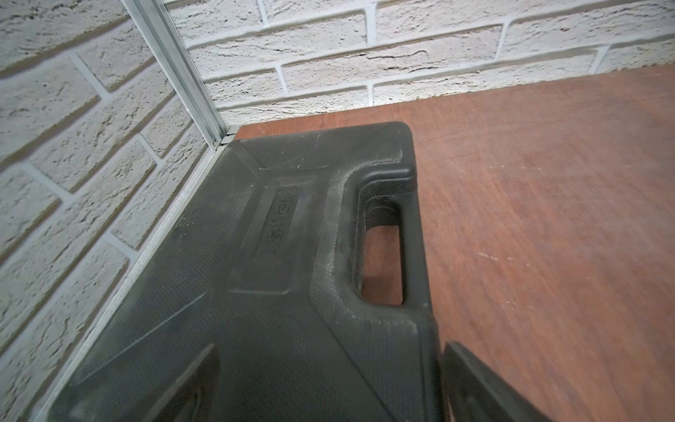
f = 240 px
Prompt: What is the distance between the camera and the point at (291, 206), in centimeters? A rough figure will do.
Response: 17 centimeters

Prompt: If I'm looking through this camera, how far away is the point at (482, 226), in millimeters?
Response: 211 millimeters

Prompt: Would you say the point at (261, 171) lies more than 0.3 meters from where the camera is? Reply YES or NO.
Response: NO

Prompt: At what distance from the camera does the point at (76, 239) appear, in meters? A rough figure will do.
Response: 0.24 meters

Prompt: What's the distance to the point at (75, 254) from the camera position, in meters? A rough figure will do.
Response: 0.24 meters

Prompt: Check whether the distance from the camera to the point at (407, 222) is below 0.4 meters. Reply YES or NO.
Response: YES

